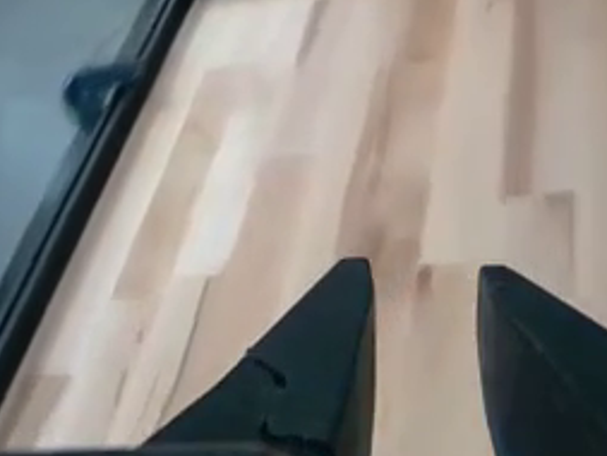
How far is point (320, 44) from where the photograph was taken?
0.618 m

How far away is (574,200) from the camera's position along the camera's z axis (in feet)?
1.418

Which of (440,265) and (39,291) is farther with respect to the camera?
(39,291)

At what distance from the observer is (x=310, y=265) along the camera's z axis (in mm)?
488

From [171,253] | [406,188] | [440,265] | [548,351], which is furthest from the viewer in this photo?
[171,253]

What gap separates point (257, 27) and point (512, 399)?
0.618 meters

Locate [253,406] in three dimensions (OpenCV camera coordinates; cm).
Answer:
(-0.4, 1.5, 6.7)

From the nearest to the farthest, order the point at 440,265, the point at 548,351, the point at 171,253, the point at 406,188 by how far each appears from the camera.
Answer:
1. the point at 548,351
2. the point at 440,265
3. the point at 406,188
4. the point at 171,253

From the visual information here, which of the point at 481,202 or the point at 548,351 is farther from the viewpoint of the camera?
the point at 481,202

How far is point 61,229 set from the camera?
1.936 ft

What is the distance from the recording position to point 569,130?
46.2cm

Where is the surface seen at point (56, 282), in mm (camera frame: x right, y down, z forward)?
(-176, 37, 577)

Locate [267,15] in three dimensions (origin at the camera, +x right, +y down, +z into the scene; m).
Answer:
(-0.031, -0.188, 0.676)

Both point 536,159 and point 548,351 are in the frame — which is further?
point 536,159

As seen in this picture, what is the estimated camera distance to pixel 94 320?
1.769 ft

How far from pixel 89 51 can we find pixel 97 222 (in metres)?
2.206

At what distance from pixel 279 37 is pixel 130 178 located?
170 mm

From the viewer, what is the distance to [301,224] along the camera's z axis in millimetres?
512

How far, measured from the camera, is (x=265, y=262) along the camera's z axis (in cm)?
50.5

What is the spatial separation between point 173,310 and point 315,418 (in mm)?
458

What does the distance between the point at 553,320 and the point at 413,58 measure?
1.635ft

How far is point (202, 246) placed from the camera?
53.8 centimetres

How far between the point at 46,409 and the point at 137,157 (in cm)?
21.0
